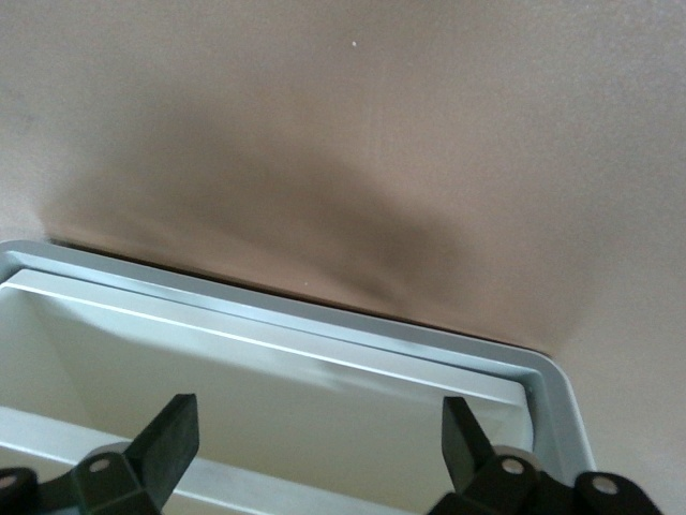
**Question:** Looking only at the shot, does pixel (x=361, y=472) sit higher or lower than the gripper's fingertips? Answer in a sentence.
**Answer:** In the shot, pixel (x=361, y=472) appears lower than the gripper's fingertips.

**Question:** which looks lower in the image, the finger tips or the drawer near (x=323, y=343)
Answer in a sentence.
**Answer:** In the image, the finger tips appear lower than the drawer near (x=323, y=343).

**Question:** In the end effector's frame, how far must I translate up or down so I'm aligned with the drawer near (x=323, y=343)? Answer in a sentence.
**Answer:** The gripper's vertical error to the drawer near (x=323, y=343), expressed in its own frame, is 2.2 centimeters up.

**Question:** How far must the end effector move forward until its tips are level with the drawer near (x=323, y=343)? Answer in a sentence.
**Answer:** Moving straight along its axis, the tool tip reaches the level of the drawer near (x=323, y=343) after 2.9 centimeters.

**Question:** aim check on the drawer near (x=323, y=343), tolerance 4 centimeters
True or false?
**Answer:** True

